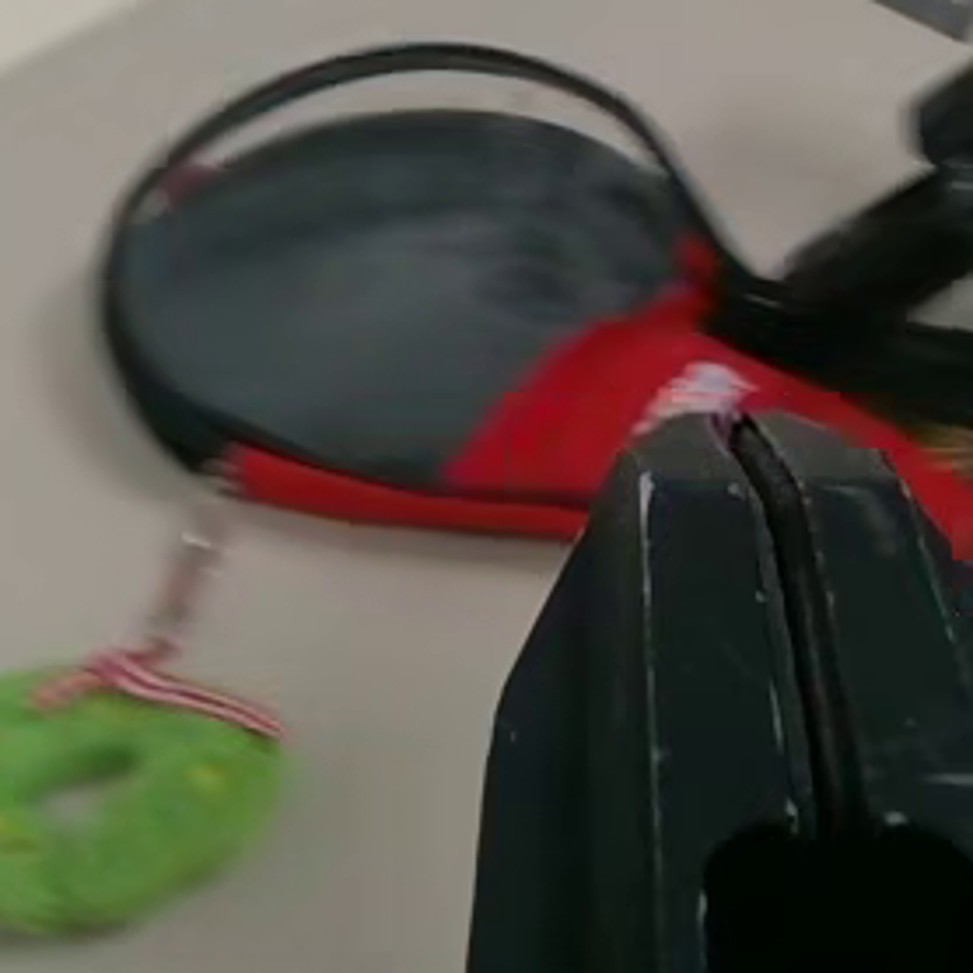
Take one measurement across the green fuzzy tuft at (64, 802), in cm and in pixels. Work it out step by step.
Physical size: about 4.8 cm
Endpoints: (28, 928), (95, 696)
Size in the image = sqrt((95 - 28)^2 + (928 - 696)^2) = 241 px
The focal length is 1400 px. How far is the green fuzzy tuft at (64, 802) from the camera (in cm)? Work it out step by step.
Distance = focal length * physical size / size in the image = 1400 * 4.8 / 241 = 27.9 cm
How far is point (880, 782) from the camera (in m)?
0.062
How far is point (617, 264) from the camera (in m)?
0.415
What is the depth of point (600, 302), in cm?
40.0
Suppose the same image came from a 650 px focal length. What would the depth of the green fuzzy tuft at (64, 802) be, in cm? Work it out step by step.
Distance = focal length * physical size / size in the image = 650 * 4.8 / 241 = 12.9 cm
